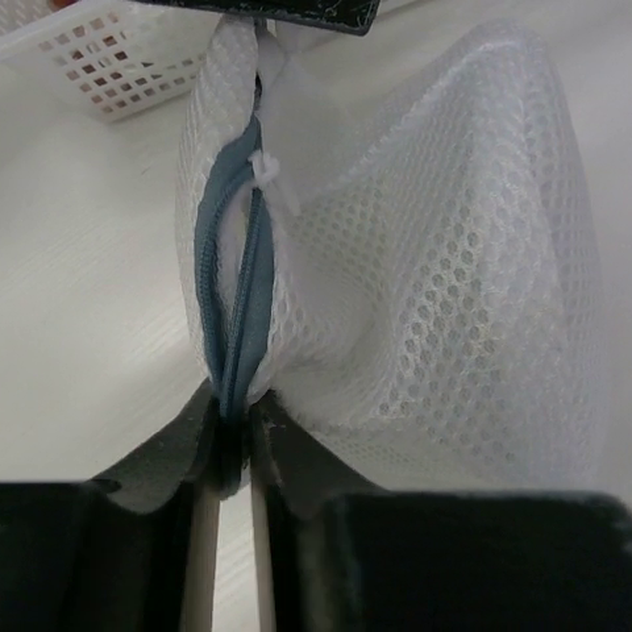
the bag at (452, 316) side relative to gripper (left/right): Right
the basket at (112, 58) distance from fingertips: 24cm
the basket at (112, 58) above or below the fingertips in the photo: Above
